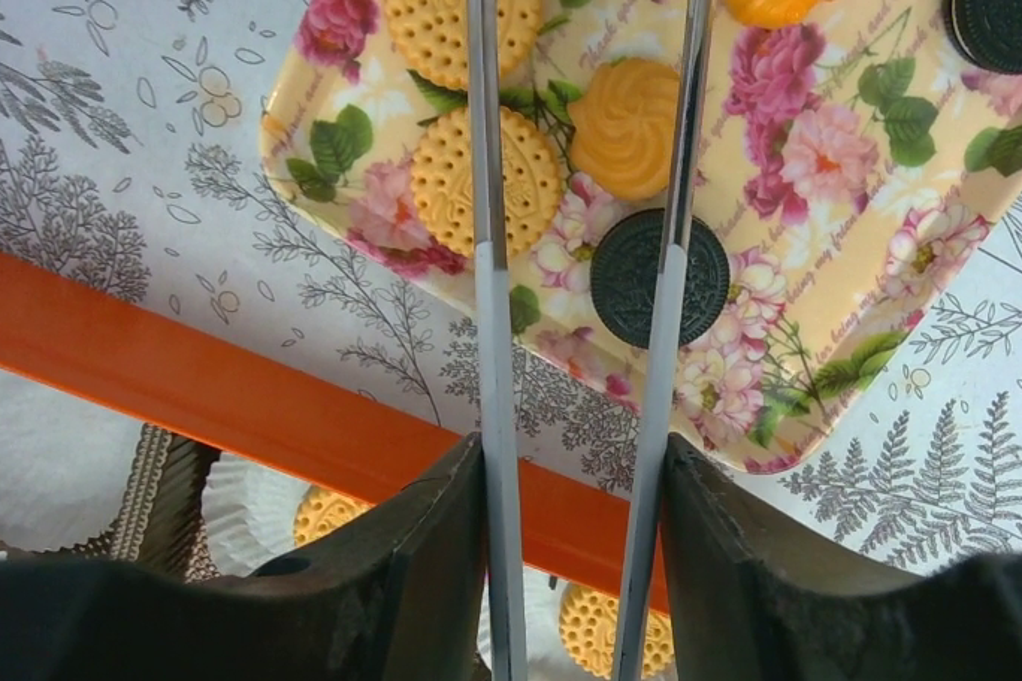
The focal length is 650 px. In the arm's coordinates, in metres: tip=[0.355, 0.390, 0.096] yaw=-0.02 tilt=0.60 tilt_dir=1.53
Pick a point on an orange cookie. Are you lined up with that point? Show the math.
Orange cookie: pixel (622, 115)
Spot straight below the gripper: (573, 362)
Error right in the picture: about 0.014 m
Error up in the picture: about 0.078 m
Picture right, in the arm's axes = (cos(yaw), sin(yaw)) = (cos(-0.02), sin(-0.02)) = (1.000, -0.020)
Picture up, in the arm's axes = (-sin(yaw), cos(yaw)) = (0.020, 1.000)
Move = error right * picture right + error up * picture up = 0.014 * (1.000, -0.020) + 0.078 * (0.020, 1.000) = (0.016, 0.078) m
Target = tip + move = (0.355, 0.390) + (0.016, 0.078) = (0.371, 0.468) m
Length of the move = sqrt(0.016^2 + 0.078^2) = 0.080 m
Lined up (within 0.02 m)? 0.080 >= 0.02, so no
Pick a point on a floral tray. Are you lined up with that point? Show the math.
Floral tray: pixel (877, 142)
Spot straight below the gripper: (573, 362)
Error right in the picture: about 0.100 m
Error up in the picture: about 0.071 m
Picture right, in the arm's axes = (cos(yaw), sin(yaw)) = (cos(-0.02), sin(-0.02)) = (1.000, -0.020)
Picture up, in the arm's axes = (-sin(yaw), cos(yaw)) = (0.020, 1.000)
Move = error right * picture right + error up * picture up = 0.100 * (1.000, -0.020) + 0.071 * (0.020, 1.000) = (0.101, 0.069) m
Target = tip + move = (0.355, 0.390) + (0.101, 0.069) = (0.456, 0.459) m
Length of the move = sqrt(0.101^2 + 0.069^2) = 0.122 m
Lined up (within 0.02 m)? 0.122 >= 0.02, so no
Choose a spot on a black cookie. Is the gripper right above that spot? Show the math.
Black cookie: pixel (1013, 36)
Spot straight below the gripper: (573, 362)
Error right in the picture: about 0.132 m
Error up in the picture: about 0.101 m
Picture right, in the arm's axes = (cos(yaw), sin(yaw)) = (cos(-0.02), sin(-0.02)) = (1.000, -0.020)
Picture up, in the arm's axes = (-sin(yaw), cos(yaw)) = (0.020, 1.000)
Move = error right * picture right + error up * picture up = 0.132 * (1.000, -0.020) + 0.101 * (0.020, 1.000) = (0.134, 0.098) m
Target = tip + move = (0.355, 0.390) + (0.134, 0.098) = (0.489, 0.488) m
Length of the move = sqrt(0.134^2 + 0.098^2) = 0.166 m
Lined up (within 0.02 m)? 0.166 >= 0.02, so no
